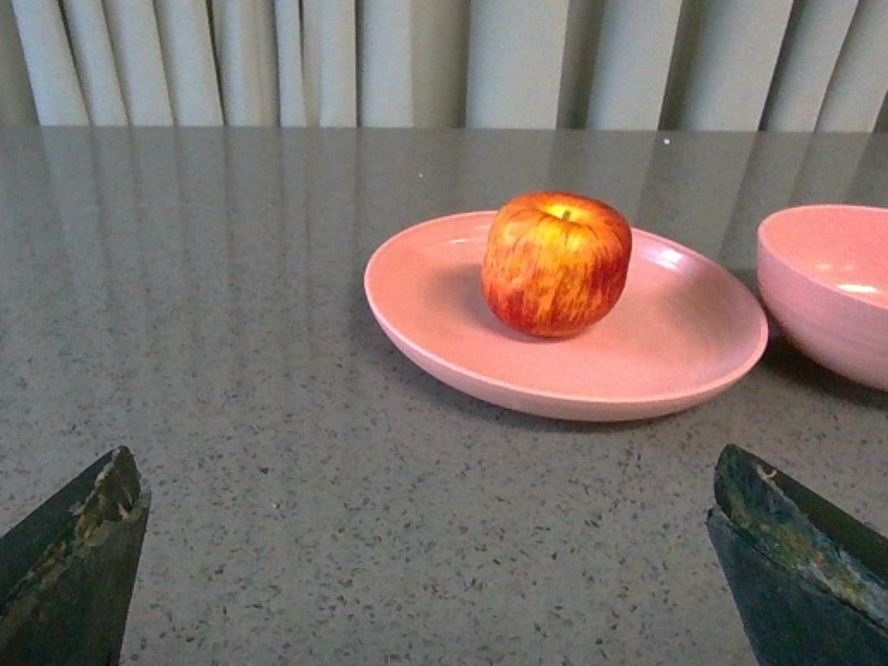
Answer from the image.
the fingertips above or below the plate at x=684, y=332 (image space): below
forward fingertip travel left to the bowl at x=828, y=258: 10.3 in
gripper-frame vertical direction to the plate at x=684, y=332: down
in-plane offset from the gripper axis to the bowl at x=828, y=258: 10.0 in to the right / 3.6 in down
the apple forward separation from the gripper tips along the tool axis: 7.8 in
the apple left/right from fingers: 3.2 in to the right
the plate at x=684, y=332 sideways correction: 6.3 in to the right
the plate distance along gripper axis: 8.5 in
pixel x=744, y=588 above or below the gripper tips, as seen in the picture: below
